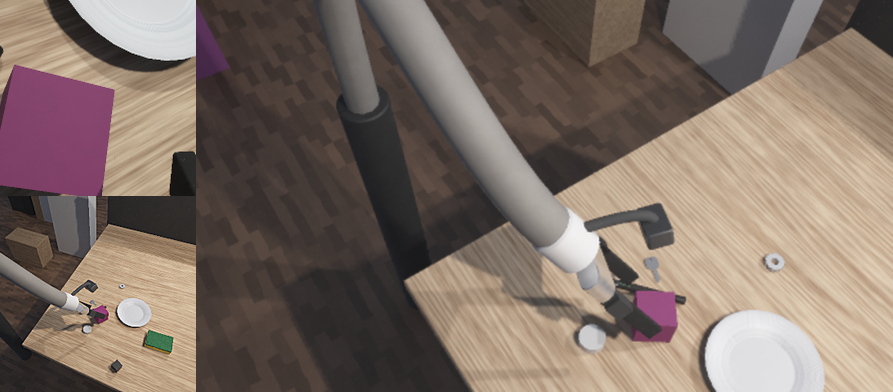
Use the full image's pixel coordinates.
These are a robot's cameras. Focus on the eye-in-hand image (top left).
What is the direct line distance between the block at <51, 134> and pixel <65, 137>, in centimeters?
~0.7 cm.

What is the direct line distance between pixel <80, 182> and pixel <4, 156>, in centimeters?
~3.5 cm.

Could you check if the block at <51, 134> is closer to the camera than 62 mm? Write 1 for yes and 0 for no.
0

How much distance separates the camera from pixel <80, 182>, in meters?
~0.138 m.

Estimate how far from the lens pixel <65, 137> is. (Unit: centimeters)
~14.0 cm.

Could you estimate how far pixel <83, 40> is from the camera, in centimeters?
~21.9 cm.

